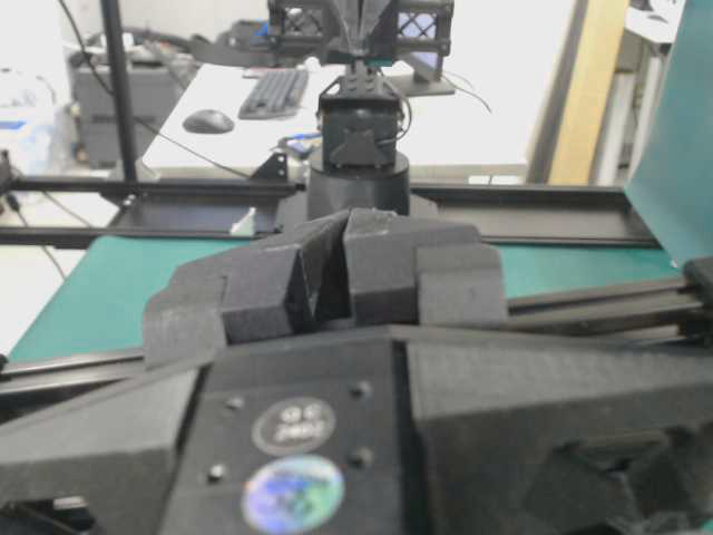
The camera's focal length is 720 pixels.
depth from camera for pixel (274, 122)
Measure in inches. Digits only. 47.5
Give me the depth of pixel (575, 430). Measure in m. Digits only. 0.085
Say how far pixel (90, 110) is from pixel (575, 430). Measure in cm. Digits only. 229.6
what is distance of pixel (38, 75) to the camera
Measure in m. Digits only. 2.097
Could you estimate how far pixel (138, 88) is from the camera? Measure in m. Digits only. 1.878
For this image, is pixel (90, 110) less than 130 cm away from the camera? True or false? false
